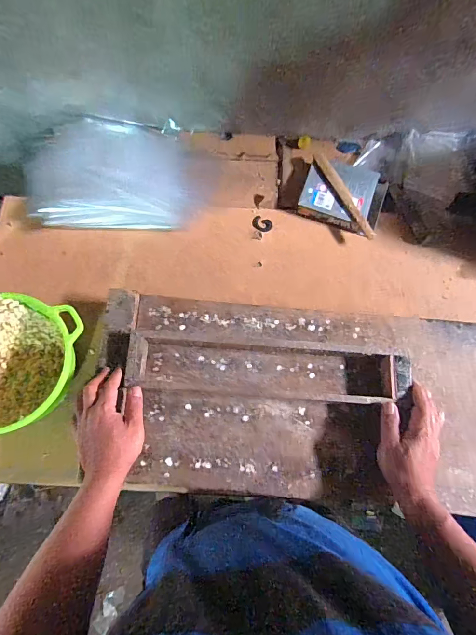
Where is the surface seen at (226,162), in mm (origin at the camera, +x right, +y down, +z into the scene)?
(-27, -326, 768)

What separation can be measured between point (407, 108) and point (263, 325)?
545 millimetres

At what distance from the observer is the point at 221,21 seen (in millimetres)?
590

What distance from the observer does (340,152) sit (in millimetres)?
803

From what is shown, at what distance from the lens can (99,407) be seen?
0.46 meters

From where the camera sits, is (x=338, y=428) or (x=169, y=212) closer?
(x=338, y=428)

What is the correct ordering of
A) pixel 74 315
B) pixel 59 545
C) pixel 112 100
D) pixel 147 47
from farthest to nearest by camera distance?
pixel 112 100
pixel 147 47
pixel 74 315
pixel 59 545

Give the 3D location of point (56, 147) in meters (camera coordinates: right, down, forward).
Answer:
(-0.357, -0.330, 0.692)

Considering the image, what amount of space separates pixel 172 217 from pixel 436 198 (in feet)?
1.69

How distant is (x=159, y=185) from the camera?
70.8 centimetres

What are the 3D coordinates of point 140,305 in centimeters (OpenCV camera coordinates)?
(-16.5, -2.0, 58.6)

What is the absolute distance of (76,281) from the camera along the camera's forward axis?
632 mm

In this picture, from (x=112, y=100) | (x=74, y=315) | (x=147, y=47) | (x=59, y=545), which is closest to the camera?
(x=59, y=545)

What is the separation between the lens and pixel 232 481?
51.4 cm

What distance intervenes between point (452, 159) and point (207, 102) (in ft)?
1.65

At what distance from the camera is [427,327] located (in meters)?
0.60

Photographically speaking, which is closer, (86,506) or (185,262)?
(86,506)

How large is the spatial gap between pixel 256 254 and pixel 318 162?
0.25 m

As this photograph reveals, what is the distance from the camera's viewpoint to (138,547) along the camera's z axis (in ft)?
2.29

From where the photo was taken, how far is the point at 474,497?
0.53 meters

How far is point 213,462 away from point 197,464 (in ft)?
0.08

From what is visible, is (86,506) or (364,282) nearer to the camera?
(86,506)

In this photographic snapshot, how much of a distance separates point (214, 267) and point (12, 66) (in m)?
0.53
